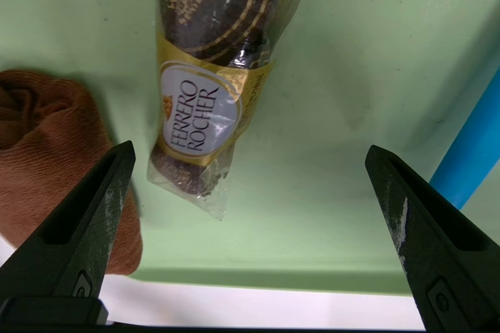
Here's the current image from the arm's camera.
Q1. To put the blue handle where the pale oval label is, should it go right or left in the photo?
A1. Left.

Q2. In the frame, is the blue handle to the right or to the left of the food packet?
A2. Right.

Q3. Is the pale oval label narrow enough for a parallel gripper with a 1.1 cm stroke? (yes/no)
A3. No.

Q4. With the food packet as the fixed target, is the pale oval label moved down or up in the image?
A4. Up.

